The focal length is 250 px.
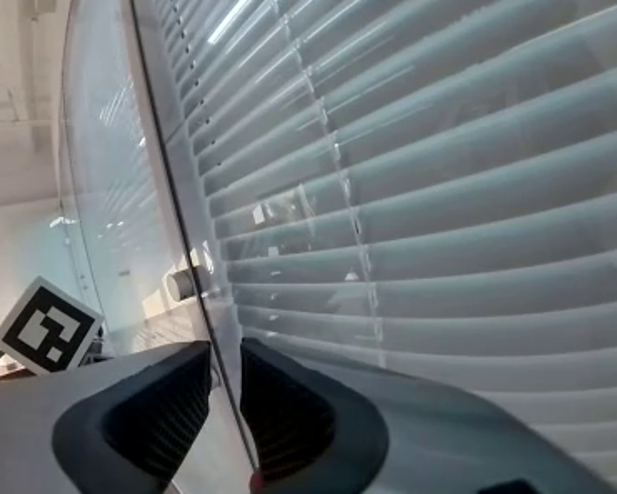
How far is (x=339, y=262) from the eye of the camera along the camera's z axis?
17.4cm

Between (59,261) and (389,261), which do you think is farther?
(59,261)

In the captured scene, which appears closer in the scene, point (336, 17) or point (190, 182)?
point (336, 17)

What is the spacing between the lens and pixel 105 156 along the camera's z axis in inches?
16.56

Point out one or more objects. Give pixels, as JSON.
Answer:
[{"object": "blinds", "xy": [481, 127]}]

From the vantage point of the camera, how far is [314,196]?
17.1cm

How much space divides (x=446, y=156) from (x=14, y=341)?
12.32 inches

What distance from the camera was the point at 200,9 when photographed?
0.17m

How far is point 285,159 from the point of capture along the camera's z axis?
0.575 ft

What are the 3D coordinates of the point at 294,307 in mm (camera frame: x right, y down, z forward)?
(-10, 49, 206)

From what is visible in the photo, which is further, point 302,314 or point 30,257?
point 30,257

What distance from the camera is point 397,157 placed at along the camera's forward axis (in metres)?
0.14

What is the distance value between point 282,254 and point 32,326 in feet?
0.70

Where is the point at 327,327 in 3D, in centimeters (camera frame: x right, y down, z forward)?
(1.6, 6.0, 19.2)

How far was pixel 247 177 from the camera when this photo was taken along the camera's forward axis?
20.0 centimetres

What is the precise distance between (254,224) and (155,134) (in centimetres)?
14.7

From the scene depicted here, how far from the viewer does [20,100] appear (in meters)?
1.34

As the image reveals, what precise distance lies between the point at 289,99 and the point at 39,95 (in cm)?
385.3
